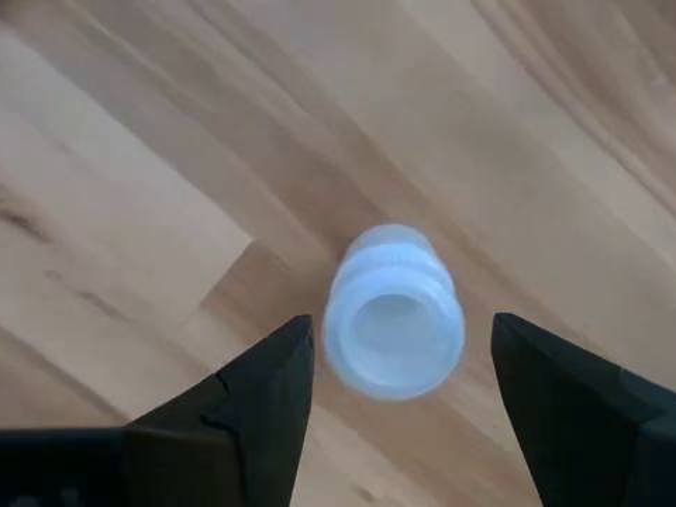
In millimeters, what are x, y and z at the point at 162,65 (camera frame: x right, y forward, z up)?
(-58, 153, 62)

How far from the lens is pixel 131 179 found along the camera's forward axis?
0.531ft

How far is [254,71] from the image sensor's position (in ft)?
0.496

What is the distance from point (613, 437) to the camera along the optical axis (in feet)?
0.198

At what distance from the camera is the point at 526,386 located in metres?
0.085

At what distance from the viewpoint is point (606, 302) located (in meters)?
0.155

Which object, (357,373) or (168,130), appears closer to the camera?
(357,373)

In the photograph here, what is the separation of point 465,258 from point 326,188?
0.177 ft

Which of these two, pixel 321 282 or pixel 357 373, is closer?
pixel 357 373

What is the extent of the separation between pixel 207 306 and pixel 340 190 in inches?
2.52

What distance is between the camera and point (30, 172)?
165 millimetres

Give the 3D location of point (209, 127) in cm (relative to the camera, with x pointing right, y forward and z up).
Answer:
(-4.3, 15.6, 4.2)

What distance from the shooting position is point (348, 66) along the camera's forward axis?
0.486 ft

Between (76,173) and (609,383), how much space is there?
0.559 feet

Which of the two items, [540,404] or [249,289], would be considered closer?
[540,404]

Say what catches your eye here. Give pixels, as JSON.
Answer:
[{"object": "upright clear bottle", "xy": [392, 328]}]

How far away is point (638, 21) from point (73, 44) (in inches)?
7.20

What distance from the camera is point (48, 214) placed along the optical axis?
6.58 inches
